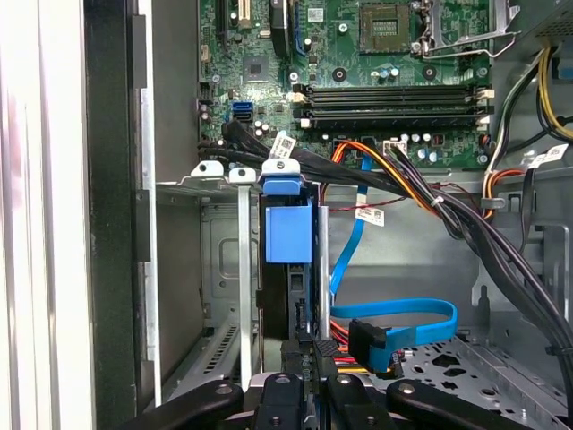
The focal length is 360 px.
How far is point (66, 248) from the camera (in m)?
0.34
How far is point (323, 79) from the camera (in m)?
0.30
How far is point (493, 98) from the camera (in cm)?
30.3
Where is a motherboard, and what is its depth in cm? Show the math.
Location: (323, 72)
Edges: (200, 84), (488, 84)
Size in the image = 488 − 200 = 288 px
Real size ≈ 24.1 cm
Depth = focal length × real size / size in the image = 360 × 24.1 / 288 = 30.1 cm
